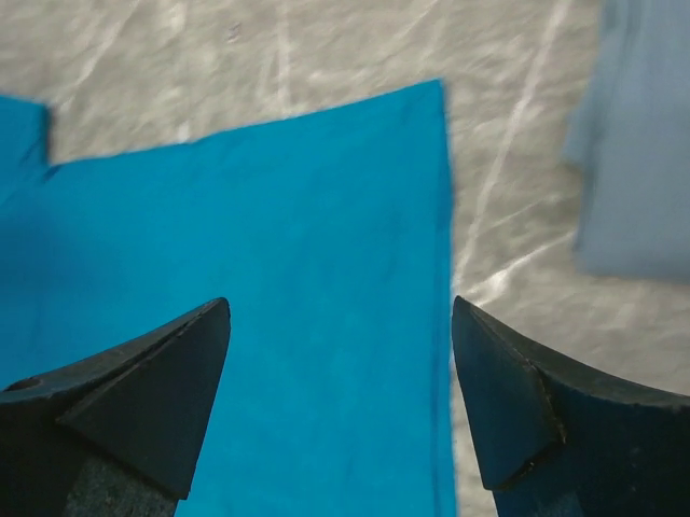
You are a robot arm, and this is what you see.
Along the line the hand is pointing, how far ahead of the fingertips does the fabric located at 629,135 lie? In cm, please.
12.7 cm
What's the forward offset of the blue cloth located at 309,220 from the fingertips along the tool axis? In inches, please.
6.0 in
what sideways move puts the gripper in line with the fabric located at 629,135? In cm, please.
right: 16.2 cm
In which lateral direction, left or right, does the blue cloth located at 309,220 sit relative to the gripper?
left
